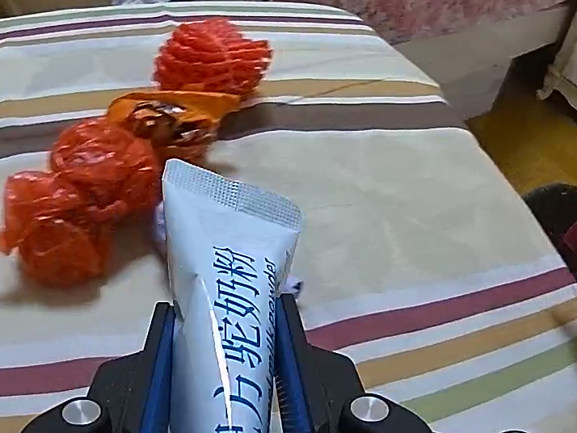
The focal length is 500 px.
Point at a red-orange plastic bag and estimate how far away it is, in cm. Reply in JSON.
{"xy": [205, 54], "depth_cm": 25.4}
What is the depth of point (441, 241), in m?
0.235
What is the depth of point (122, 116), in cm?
22.3
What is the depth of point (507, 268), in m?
0.226
